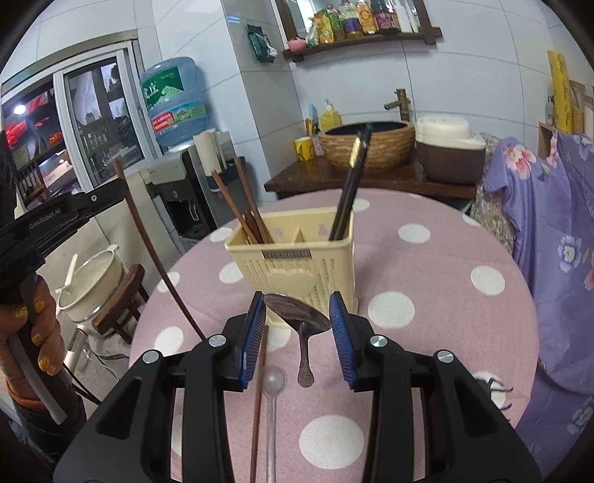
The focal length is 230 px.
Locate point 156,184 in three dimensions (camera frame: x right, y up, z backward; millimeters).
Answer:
(-669, 262, -907)

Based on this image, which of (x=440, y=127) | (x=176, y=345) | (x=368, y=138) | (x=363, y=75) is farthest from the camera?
(x=363, y=75)

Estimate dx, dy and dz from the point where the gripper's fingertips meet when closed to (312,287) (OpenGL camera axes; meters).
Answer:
(0.016, -0.018, -0.129)

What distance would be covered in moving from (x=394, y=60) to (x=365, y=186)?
2.209ft

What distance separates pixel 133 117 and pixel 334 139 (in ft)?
3.16

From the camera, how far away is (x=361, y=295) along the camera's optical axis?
34.2cm

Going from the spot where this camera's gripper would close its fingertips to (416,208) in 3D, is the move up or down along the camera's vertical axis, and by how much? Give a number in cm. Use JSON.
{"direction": "up", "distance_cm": 11.3}

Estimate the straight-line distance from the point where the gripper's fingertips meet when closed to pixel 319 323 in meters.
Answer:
0.02

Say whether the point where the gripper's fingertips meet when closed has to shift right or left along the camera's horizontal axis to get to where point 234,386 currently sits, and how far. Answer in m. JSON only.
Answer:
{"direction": "left", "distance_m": 0.022}

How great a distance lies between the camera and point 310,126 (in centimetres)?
105.9

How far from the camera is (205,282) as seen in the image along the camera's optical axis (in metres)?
0.46

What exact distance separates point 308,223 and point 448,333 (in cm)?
24.4

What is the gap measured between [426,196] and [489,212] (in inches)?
9.01

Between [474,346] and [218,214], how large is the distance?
0.96 metres

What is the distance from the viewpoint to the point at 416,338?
10.02 inches

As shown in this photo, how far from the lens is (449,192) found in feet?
1.88

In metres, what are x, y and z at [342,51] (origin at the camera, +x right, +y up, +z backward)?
(0.212, 0.898, -0.801)

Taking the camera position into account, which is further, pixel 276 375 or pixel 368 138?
pixel 276 375

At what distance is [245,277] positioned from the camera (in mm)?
277

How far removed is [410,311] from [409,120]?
34.87 inches

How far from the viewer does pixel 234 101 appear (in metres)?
0.80

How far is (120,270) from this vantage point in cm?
57.2

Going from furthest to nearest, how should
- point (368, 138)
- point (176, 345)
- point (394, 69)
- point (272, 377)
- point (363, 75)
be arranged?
point (363, 75) → point (394, 69) → point (176, 345) → point (272, 377) → point (368, 138)

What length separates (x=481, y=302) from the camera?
255 mm

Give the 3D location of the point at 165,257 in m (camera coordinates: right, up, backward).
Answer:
(-0.684, -0.090, -1.041)

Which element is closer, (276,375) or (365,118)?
(276,375)

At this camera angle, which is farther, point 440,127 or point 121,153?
point 121,153
